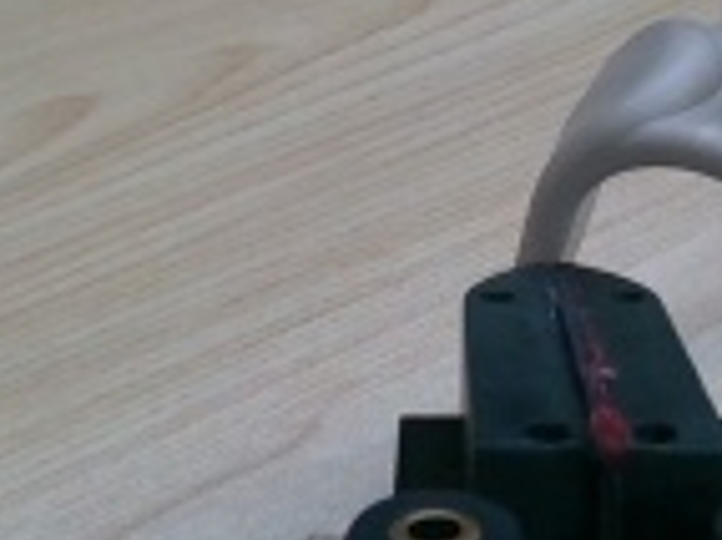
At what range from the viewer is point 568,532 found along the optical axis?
0.262 feet

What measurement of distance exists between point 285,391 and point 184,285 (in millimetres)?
29

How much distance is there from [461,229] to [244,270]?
0.134ft

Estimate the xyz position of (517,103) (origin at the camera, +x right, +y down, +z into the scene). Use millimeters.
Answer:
(33, -35, 231)

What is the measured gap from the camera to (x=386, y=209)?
0.208 meters

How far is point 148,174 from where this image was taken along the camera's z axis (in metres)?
0.212

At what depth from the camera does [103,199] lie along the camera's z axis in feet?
0.682

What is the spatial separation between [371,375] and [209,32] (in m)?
0.101

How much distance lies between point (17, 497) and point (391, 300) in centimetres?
6.8

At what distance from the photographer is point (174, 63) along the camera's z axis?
0.237 m

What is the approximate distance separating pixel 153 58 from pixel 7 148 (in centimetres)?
3.8

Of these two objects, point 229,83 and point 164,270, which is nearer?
point 164,270

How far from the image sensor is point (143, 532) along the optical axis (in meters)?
0.160

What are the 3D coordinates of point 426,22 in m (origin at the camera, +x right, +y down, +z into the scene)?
(0.015, -0.056, 0.250)

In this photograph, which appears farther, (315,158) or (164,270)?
(315,158)

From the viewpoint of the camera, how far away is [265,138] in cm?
22.0

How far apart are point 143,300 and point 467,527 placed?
0.415 ft

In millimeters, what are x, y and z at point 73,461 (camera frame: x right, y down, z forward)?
(-43, 29, 168)

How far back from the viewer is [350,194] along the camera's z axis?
0.690 feet

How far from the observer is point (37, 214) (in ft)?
0.671
